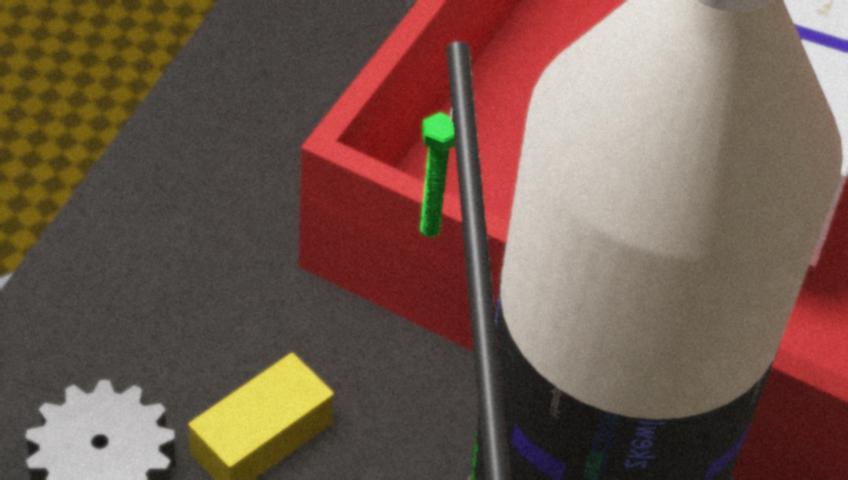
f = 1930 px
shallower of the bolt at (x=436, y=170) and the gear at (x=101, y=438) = bolt
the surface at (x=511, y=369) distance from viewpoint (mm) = 593
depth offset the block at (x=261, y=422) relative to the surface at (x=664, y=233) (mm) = 211
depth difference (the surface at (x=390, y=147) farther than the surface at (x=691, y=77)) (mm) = 312
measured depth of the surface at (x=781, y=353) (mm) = 685
